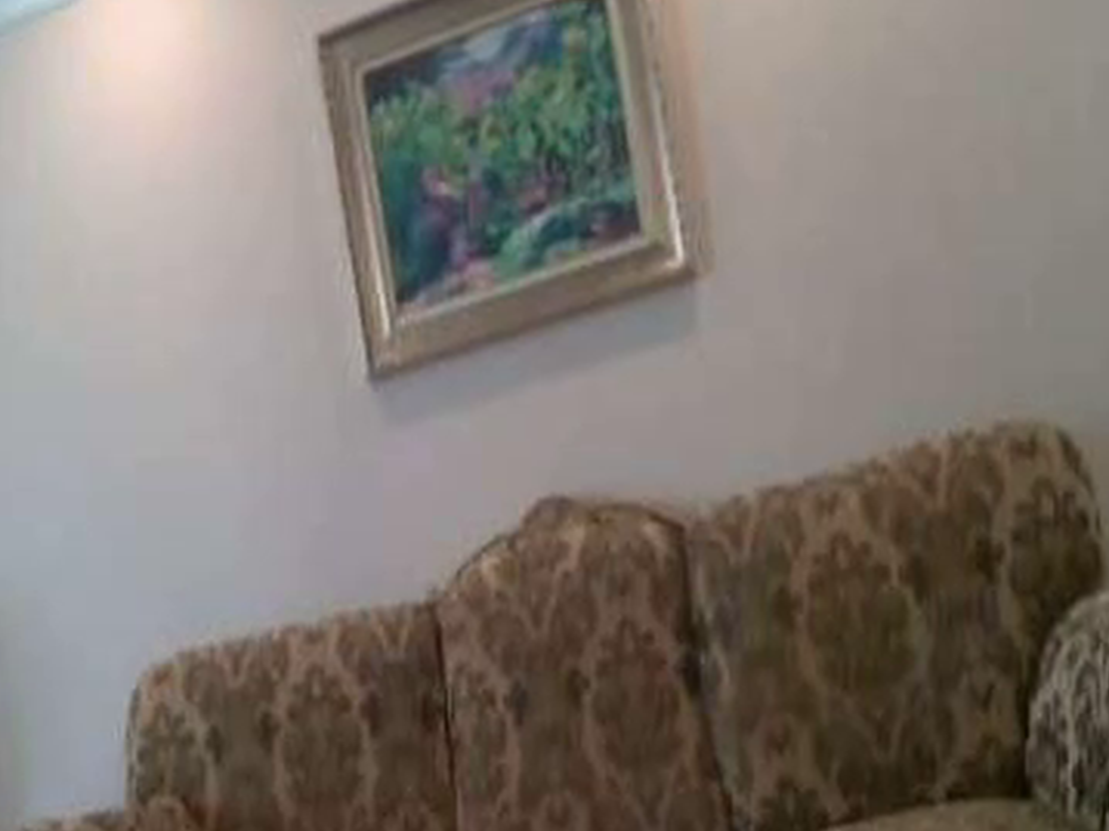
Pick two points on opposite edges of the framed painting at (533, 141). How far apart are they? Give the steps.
Actual size: about 77.3 cm
Edge pixels: (340, 173), (667, 120)
Apparent size = sqrt((667 - 340)^2 + (173 - 120)^2) = 331 px
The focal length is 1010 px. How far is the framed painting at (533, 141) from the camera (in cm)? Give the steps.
Distance = focal length * actual size / apparent size = 1010 * 77.3 / 331 = 235.9 cm
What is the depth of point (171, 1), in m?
2.561
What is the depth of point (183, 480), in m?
2.537
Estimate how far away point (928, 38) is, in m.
2.177
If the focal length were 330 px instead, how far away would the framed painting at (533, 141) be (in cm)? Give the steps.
Distance = focal length * actual size / apparent size = 330 * 77.3 / 331 = 77.1 cm
